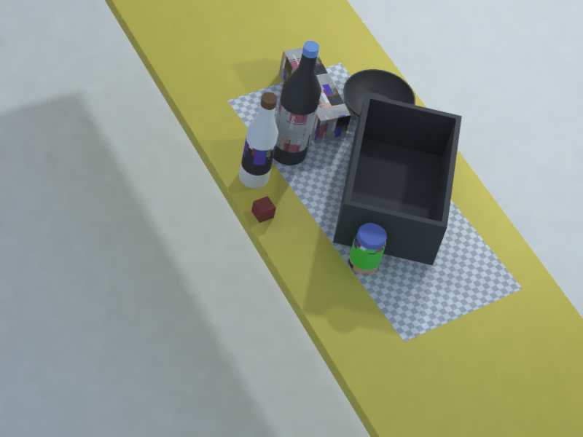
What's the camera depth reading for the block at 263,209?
Around 2.73 m.
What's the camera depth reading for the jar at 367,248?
Around 2.65 m.
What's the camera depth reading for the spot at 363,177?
Around 2.86 m.
